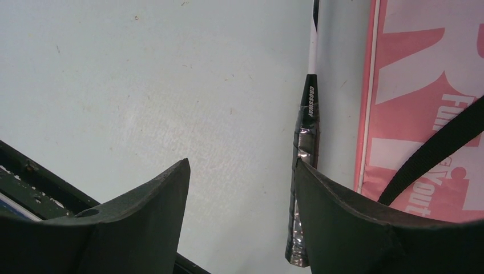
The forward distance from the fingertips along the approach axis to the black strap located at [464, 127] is 4.0 centimetres.
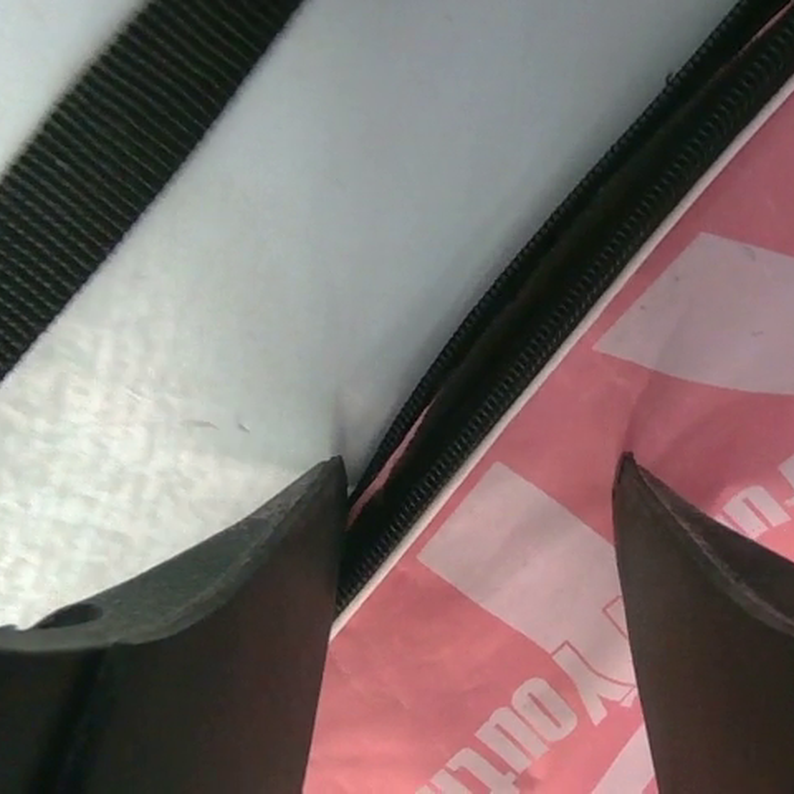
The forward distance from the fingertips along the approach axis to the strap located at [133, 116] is 2.4 centimetres.
